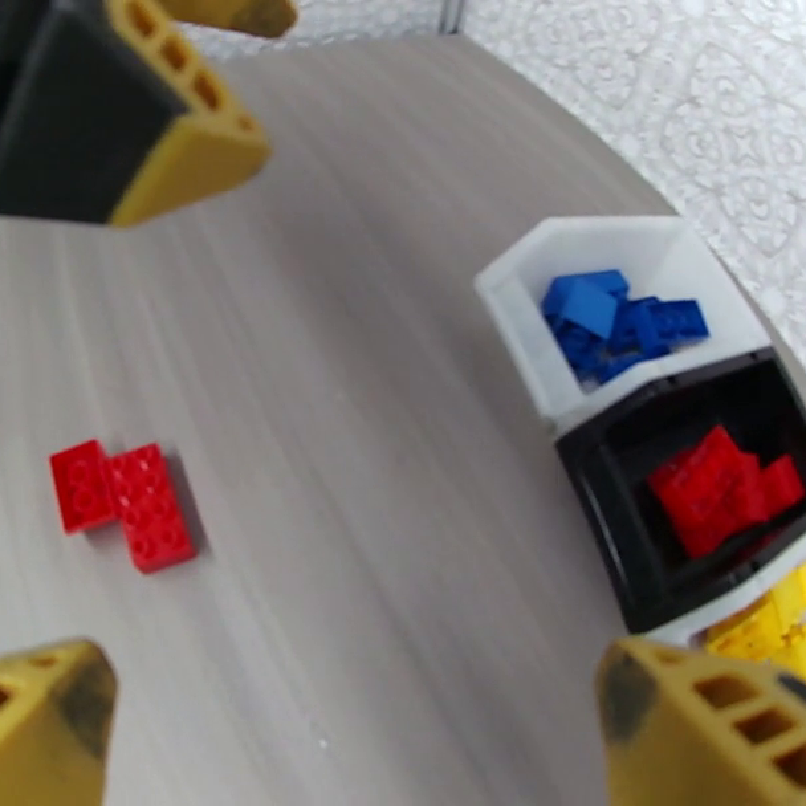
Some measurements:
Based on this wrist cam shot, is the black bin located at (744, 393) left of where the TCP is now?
no
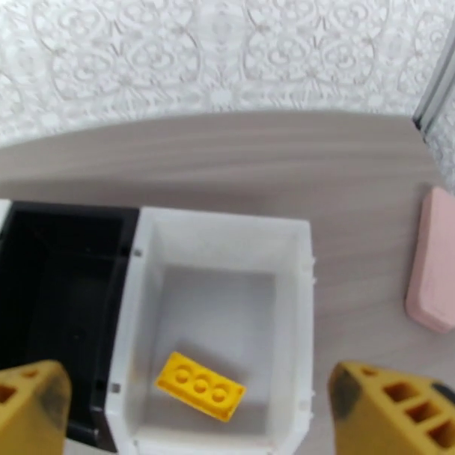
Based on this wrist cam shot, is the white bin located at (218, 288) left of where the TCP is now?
no
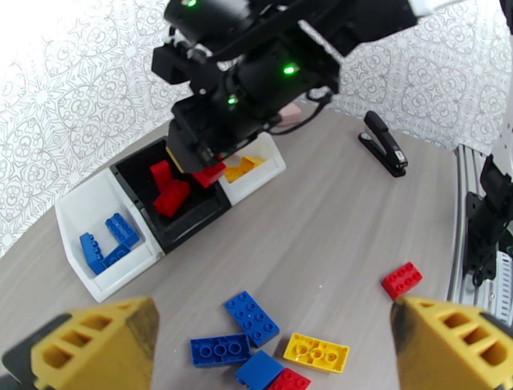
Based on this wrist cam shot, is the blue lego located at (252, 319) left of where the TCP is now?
yes
